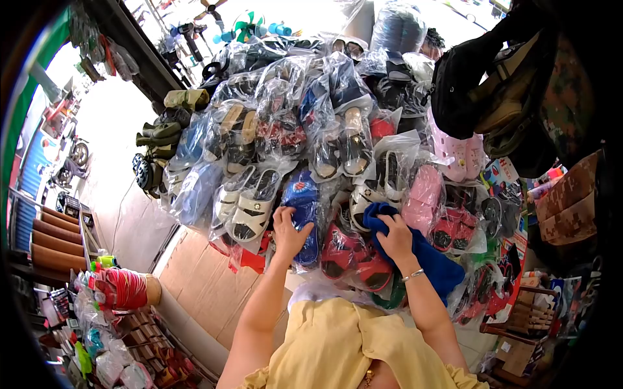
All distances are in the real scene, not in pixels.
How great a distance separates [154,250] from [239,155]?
1593 mm

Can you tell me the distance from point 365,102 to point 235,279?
1376 millimetres

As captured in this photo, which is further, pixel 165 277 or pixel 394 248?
pixel 165 277

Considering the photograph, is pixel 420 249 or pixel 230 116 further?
pixel 230 116

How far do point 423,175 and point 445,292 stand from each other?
363 mm

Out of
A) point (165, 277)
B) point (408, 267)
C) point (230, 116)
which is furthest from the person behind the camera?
point (165, 277)

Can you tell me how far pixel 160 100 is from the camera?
794 mm

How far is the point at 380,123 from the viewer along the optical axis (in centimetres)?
56.9

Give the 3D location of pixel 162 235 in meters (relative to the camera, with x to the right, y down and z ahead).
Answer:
(-1.331, 0.364, 1.484)

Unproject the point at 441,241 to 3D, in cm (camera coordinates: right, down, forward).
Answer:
(37.1, 12.4, 44.3)

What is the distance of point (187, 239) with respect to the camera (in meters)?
1.469

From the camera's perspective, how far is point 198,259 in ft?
4.693

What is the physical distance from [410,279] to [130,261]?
2279 millimetres

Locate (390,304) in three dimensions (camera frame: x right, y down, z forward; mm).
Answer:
(229, 293, 450)

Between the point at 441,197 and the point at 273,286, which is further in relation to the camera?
the point at 441,197

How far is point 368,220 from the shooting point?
1.573 ft

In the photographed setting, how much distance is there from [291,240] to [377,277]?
0.802 ft

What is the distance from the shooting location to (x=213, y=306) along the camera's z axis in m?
1.229

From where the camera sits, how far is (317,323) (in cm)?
29.6

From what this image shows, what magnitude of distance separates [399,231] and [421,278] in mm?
127

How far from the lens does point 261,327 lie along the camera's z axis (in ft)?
1.130

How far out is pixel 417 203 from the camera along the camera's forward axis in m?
0.498

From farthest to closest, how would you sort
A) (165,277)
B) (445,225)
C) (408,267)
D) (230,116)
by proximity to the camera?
1. (165,277)
2. (230,116)
3. (445,225)
4. (408,267)
